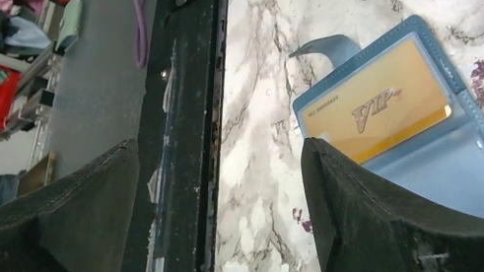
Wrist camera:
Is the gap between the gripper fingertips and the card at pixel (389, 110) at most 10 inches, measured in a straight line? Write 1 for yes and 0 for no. 1
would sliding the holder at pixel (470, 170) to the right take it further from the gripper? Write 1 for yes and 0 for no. 1
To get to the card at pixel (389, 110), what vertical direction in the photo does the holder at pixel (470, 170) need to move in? up
